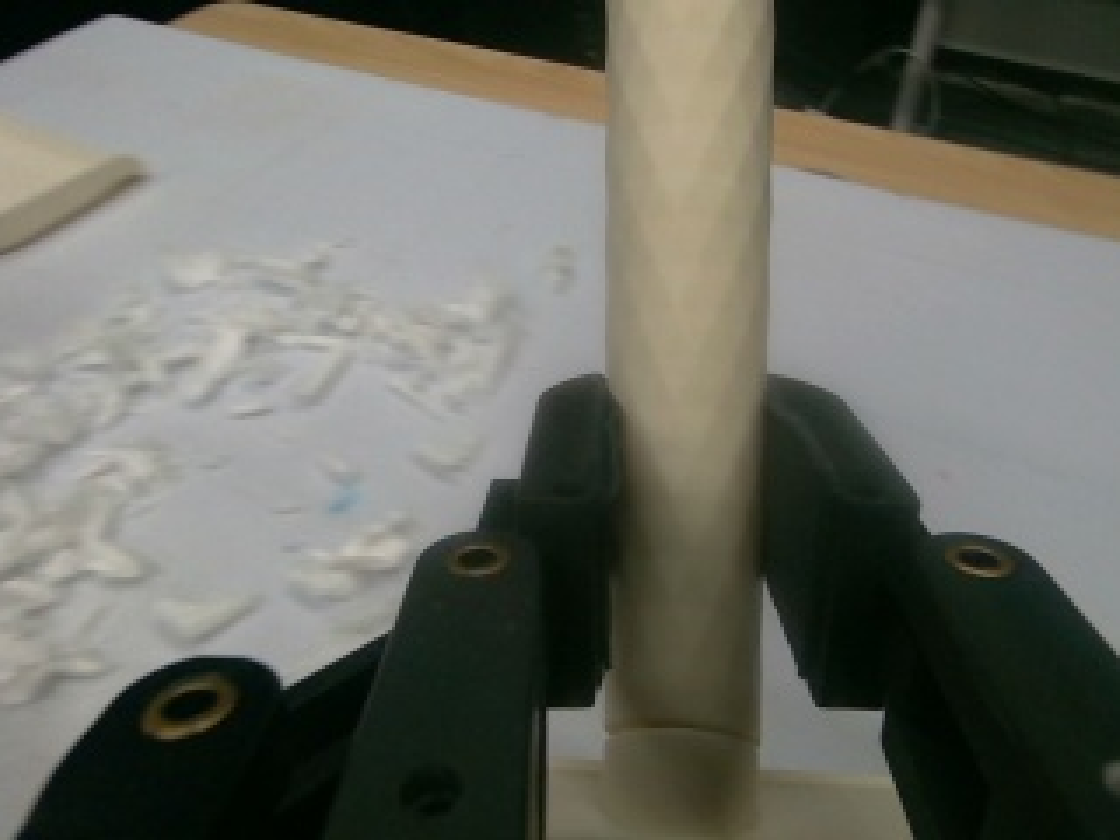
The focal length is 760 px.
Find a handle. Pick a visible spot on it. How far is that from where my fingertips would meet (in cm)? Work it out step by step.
Where the fingertips would meet: pixel (681, 463), depth: about 11.2 cm
Handle: pixel (687, 351), depth: about 9.1 cm
Forward = object depth - fingertip depth = 9.1 - 11.2 = -2.1 cm
Right of the fingertips: about -0.1 cm
Down from the fingertips: about -1.5 cm
Total distance = sqrt(forward^2 + right^2 + down^2) = sqrt((-2.1)^2 + (-0.1)^2 + (-1.5)^2) = 2.6 cm
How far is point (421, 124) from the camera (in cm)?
44.4
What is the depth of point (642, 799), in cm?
9.4
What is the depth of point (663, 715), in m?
0.094
